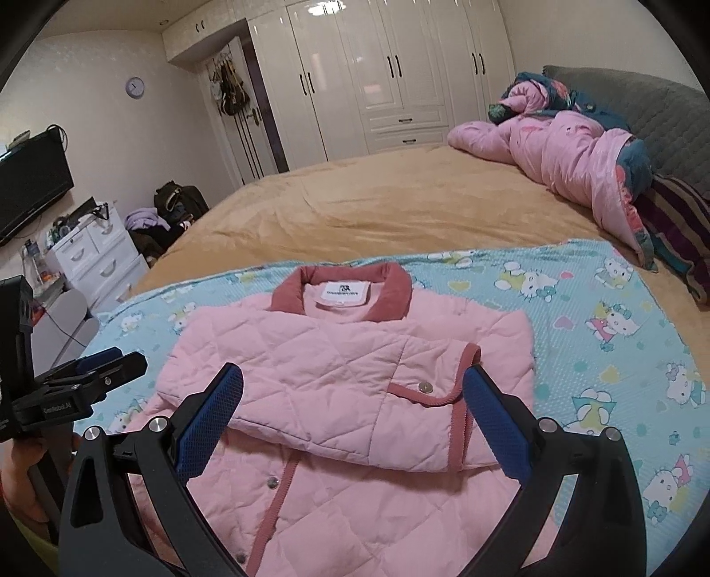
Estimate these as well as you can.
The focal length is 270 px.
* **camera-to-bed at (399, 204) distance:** 77.6 cm
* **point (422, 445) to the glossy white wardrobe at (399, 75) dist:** 264.3 cm
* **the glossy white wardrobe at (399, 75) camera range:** 182.8 cm
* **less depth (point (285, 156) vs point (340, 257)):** point (340, 257)
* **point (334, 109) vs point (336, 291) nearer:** point (336, 291)
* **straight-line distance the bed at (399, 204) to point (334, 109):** 193.9 cm
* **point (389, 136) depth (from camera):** 222.0 cm
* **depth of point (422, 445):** 19.0 cm
